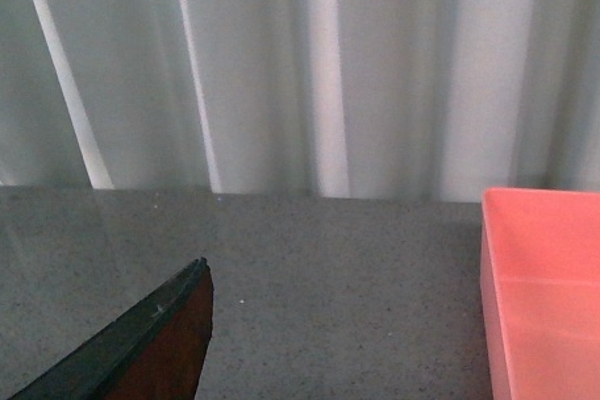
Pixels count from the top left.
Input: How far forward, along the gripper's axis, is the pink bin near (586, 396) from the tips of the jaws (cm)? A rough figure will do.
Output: 19
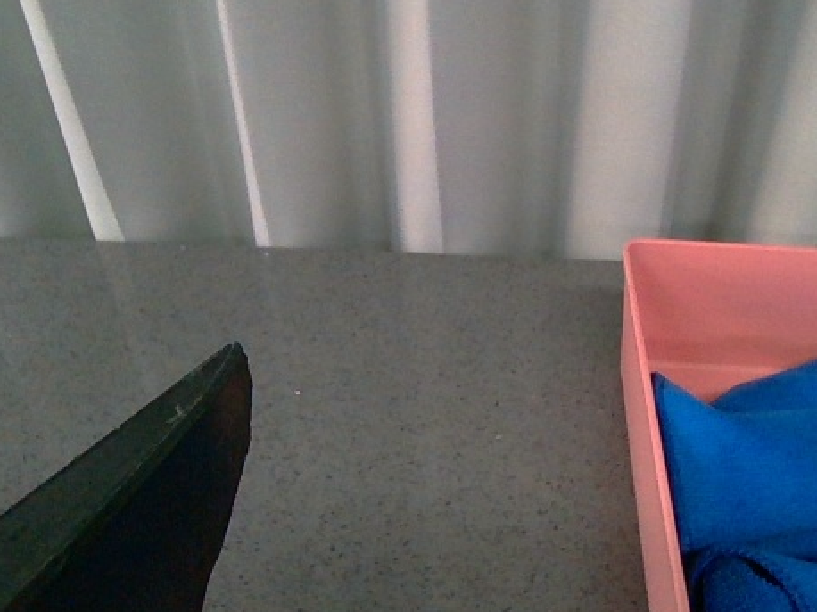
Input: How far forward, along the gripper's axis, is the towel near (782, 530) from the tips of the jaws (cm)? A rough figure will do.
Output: 15
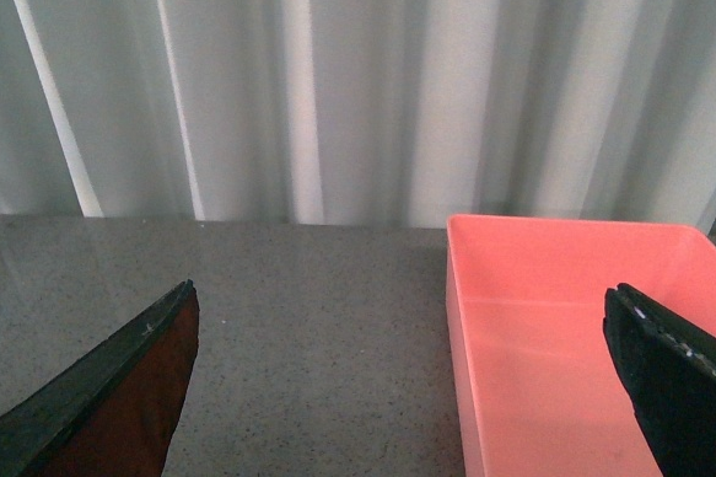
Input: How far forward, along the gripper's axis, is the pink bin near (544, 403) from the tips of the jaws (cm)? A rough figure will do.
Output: 20
